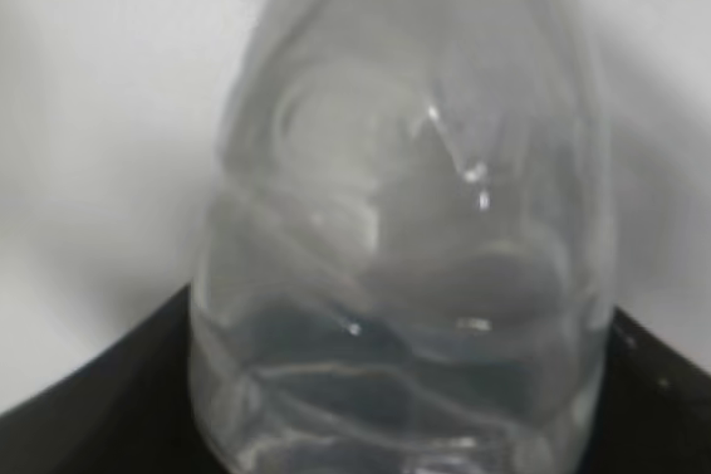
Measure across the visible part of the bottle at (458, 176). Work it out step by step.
True size ≈ 7.0 cm
Endpoints: (224, 176), (608, 176)
Apparent size = 608 - 224 = 384 px
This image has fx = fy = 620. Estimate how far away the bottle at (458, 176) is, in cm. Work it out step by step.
Depth = focal length × true size / apparent size = 620 × 7.0 / 384 = 11.3 cm
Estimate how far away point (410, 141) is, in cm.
10.9
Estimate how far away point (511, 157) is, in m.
0.110
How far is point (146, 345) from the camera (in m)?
0.090
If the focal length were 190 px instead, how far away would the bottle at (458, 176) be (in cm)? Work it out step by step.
Depth = focal length × true size / apparent size = 190 × 7.0 / 384 = 3.5 cm
